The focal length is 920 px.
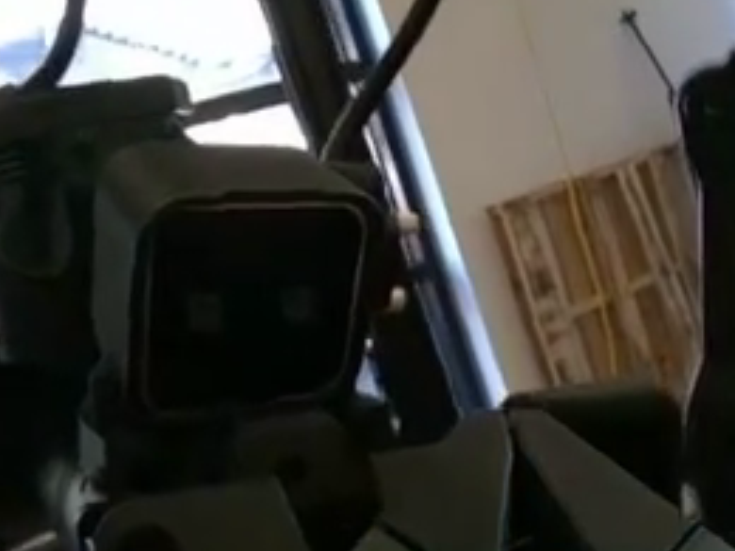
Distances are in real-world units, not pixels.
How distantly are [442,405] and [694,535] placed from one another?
0.572m

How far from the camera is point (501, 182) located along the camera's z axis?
3.617 m

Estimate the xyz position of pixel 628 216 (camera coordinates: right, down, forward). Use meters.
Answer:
(1.095, -0.247, 3.774)

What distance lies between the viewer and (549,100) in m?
3.609

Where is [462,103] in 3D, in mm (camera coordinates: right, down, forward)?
(370, -663, 3530)

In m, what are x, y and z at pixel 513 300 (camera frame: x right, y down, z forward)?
(0.590, 0.104, 3.664)

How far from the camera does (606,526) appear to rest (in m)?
0.073

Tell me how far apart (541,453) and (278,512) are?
0.068m

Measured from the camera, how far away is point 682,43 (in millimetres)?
3459

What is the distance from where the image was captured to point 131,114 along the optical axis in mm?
229

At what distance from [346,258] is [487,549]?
0.118 meters

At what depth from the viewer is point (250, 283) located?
178mm

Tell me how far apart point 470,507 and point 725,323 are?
70.0 cm

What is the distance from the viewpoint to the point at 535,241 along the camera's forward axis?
368.2cm

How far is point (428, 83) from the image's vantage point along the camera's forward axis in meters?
3.483

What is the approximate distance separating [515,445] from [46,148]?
0.160 meters

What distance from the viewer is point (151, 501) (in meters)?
0.143

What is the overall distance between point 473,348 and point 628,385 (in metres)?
3.473
